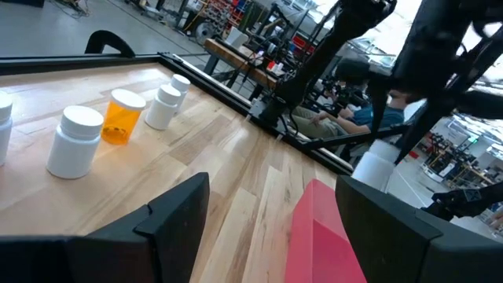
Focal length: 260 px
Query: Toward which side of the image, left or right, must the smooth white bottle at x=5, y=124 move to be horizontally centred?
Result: right
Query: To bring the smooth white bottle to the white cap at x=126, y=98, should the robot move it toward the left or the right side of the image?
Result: right
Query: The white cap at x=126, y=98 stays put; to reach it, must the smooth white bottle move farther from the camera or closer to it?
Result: farther
